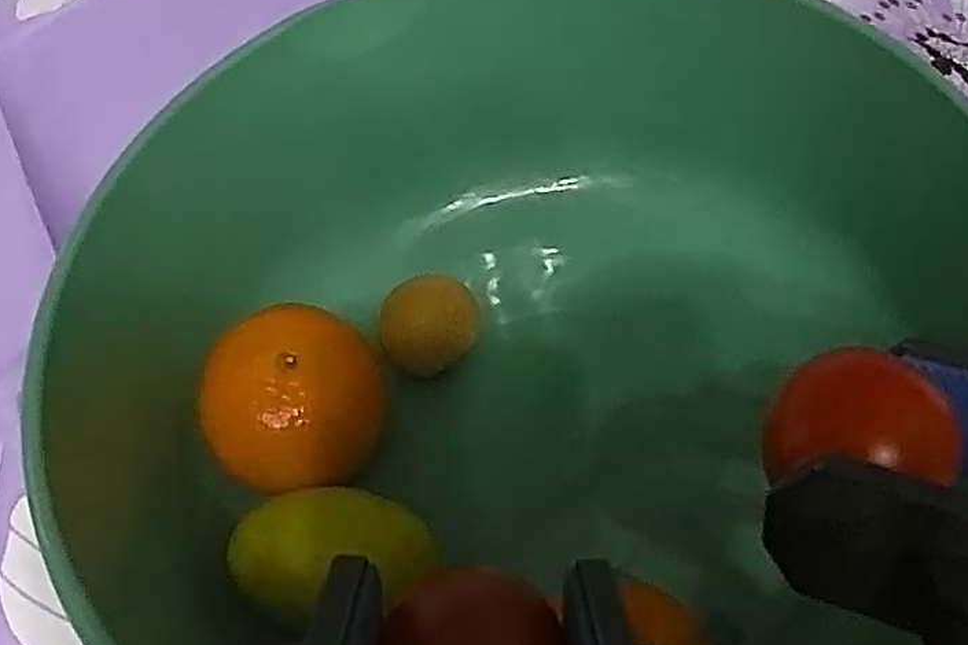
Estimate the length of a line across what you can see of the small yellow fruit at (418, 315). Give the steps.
True span ~ 2.5 cm
Endpoints: (393, 289), (462, 359)
Span in the image = sqrt((462 - 393)**2 + (359 - 289)**2) = 98 px
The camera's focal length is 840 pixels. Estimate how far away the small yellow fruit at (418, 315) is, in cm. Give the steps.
Distance = focal length * true span / span in the image = 840 * 2.5 / 98 = 21.4 cm
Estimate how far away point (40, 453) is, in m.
0.134
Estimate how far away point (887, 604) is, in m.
0.084
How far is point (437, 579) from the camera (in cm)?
11.7
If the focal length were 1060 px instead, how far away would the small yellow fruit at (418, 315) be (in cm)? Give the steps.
Distance = focal length * true span / span in the image = 1060 * 2.5 / 98 = 27.0 cm
